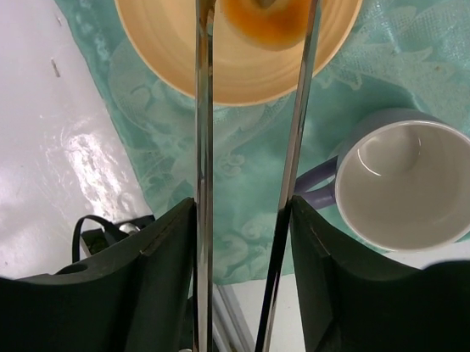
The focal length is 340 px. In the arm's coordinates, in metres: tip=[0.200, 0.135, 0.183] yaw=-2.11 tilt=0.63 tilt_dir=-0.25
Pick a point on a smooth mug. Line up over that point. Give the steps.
Smooth mug: pixel (412, 187)
Where the gripper would land: (286, 136)
Gap right in the image ≈ 0.098 m
Gap up in the image ≈ -0.027 m
Image right, in the arm's axes = (cos(yaw), sin(yaw)) = (cos(-2.11), sin(-2.11)) = (-0.513, -0.858)
Image up, in the arm's axes = (-sin(yaw), cos(yaw)) = (0.858, -0.513)
Move = gap right * image right + gap up * image up = 0.098 * (-0.513, -0.858) + (-0.027) * (0.858, -0.513) = (-0.073, -0.070) m
New position = tip + move = (0.200, 0.135) + (-0.073, -0.070) = (0.127, 0.065) m
Distance to move = sqrt((-0.073)^2 + (-0.070)^2) = 0.101 m
Lined up before the move (within 0.02 m)? 0.101 >= 0.02, so no
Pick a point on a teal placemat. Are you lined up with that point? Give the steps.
Teal placemat: pixel (389, 66)
Where the gripper would land: (286, 136)
Gap right in the image ≈ 0.081 m
Gap up in the image ≈ 0.058 m
Image right, in the arm's axes = (cos(yaw), sin(yaw)) = (cos(-2.11), sin(-2.11)) = (-0.513, -0.858)
Image up, in the arm's axes = (-sin(yaw), cos(yaw)) = (0.858, -0.513)
Move = gap right * image right + gap up * image up = 0.081 * (-0.513, -0.858) + 0.058 * (0.858, -0.513) = (0.008, -0.099) m
New position = tip + move = (0.200, 0.135) + (0.008, -0.099) = (0.208, 0.036) m
Distance to move = sqrt(0.008^2 + (-0.099)^2) = 0.099 m
Lined up (within 0.02 m)? 0.099 >= 0.02, so no
